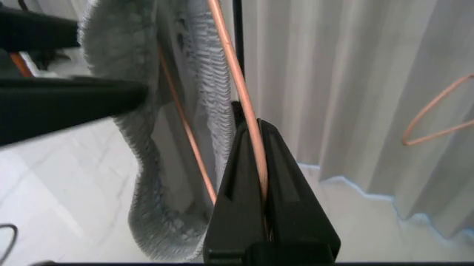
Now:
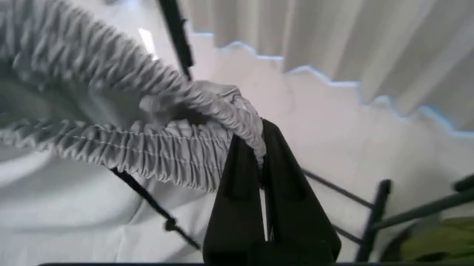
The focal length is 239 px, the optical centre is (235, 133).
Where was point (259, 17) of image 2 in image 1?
[300, 132]
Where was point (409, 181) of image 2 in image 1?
out of view
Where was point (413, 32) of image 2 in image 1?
[439, 160]
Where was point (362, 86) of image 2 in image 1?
[397, 201]
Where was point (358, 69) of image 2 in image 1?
[392, 184]
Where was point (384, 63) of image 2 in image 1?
[416, 183]
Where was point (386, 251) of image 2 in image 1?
out of view
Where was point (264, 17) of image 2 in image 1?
[305, 133]
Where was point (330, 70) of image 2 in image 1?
[365, 182]
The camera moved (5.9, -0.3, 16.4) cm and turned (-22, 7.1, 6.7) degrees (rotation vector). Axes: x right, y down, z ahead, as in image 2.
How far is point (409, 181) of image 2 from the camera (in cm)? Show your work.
Match in image 1: out of view, so can't triangulate
Estimated depth ≈ 92.6 cm
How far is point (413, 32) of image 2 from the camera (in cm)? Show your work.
Match in image 1: (439, 160)
Lens distortion: too large to triangulate
Estimated depth ≈ 79.1 cm
